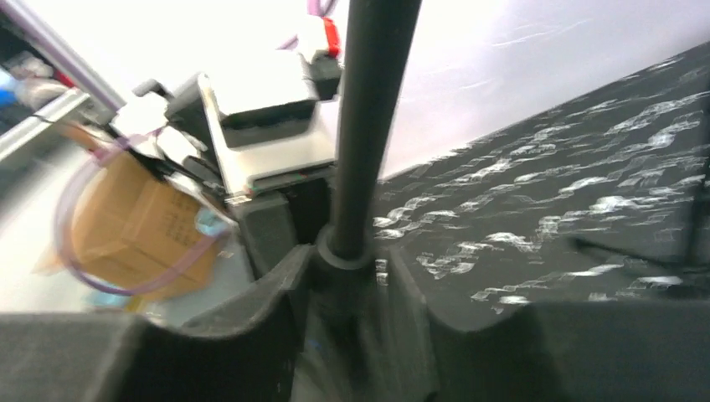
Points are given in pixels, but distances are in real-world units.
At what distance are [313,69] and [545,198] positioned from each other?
0.509 m

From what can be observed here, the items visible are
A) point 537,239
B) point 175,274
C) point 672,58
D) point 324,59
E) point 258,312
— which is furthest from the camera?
point 175,274

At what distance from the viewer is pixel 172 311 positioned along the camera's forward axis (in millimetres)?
862

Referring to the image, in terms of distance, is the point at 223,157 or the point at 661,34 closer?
the point at 223,157

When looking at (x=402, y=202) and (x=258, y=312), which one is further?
(x=402, y=202)

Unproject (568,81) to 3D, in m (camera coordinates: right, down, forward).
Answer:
(0.410, -0.236, 0.691)

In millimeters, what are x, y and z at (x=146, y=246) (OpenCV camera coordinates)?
(-419, 84, 721)

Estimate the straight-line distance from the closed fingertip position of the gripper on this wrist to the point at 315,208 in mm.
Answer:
45

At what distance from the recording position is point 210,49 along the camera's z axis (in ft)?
2.088

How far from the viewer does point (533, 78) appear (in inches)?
27.44

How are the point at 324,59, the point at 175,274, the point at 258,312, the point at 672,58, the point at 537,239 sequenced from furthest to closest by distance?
1. the point at 175,274
2. the point at 672,58
3. the point at 537,239
4. the point at 324,59
5. the point at 258,312

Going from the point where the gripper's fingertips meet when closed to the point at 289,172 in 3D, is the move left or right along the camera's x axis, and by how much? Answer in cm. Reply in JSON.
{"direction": "left", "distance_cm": 3.1}

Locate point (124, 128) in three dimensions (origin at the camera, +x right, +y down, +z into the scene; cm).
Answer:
(-27.0, -8.9, 42.0)

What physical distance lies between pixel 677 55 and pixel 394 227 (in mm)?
573

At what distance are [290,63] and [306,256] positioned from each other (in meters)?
0.080

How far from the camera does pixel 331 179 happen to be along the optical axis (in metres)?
0.182

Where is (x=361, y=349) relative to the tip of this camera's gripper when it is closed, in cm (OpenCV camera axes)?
(0.5, 5.2, 2.8)

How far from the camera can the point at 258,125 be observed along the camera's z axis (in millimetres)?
155

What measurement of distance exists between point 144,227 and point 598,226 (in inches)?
31.15

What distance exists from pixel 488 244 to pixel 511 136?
0.823 feet

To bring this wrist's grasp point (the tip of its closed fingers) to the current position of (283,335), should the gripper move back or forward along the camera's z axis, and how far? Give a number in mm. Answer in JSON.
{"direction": "back", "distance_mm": 61}

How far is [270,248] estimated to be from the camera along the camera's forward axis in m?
0.170

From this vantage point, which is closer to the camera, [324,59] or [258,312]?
[258,312]

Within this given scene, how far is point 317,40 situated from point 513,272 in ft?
1.462

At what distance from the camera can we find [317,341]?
167 mm

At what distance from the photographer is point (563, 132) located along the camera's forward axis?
62.9 cm

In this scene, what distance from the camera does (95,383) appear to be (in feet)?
0.101
